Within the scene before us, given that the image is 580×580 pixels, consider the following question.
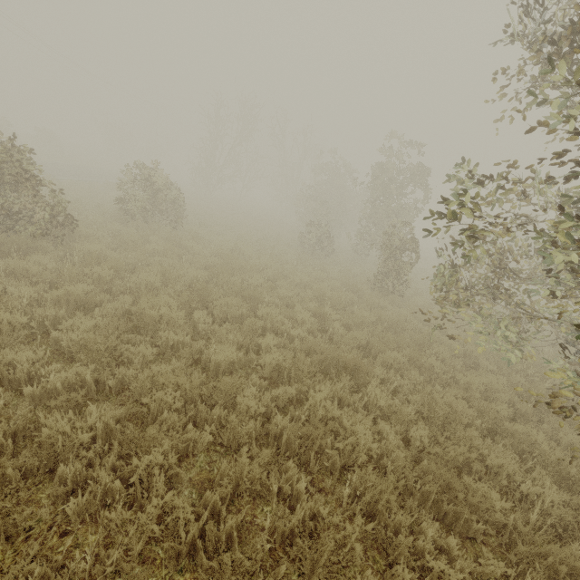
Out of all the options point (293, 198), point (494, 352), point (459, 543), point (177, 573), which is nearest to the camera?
point (177, 573)

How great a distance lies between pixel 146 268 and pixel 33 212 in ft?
11.9

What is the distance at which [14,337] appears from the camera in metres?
4.46

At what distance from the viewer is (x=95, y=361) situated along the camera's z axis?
14.3 feet

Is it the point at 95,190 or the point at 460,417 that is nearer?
the point at 460,417

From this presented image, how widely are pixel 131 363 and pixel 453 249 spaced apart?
5328mm

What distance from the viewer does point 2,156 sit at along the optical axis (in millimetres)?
6746

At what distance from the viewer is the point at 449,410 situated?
525cm

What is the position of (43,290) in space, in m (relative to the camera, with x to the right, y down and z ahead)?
(-5.22, 0.01, 6.12)

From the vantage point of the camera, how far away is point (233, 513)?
10.3 ft

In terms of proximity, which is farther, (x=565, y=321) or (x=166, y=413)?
(x=565, y=321)

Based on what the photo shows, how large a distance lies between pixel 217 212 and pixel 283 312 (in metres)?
17.6

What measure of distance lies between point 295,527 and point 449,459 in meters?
2.49

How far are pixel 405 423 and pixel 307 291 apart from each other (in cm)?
553

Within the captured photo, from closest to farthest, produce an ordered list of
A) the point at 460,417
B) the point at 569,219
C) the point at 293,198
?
1. the point at 569,219
2. the point at 460,417
3. the point at 293,198

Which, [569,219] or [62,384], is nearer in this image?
[569,219]

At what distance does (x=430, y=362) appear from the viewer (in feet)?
23.1

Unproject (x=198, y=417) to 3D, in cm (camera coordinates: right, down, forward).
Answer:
(-129, 181, 412)

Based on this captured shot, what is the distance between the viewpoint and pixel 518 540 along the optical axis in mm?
3379

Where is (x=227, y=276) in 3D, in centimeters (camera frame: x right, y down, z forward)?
(-182, -38, 840)

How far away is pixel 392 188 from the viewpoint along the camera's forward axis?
15.9 metres

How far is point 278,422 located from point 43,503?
99.1 inches

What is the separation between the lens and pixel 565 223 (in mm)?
2994
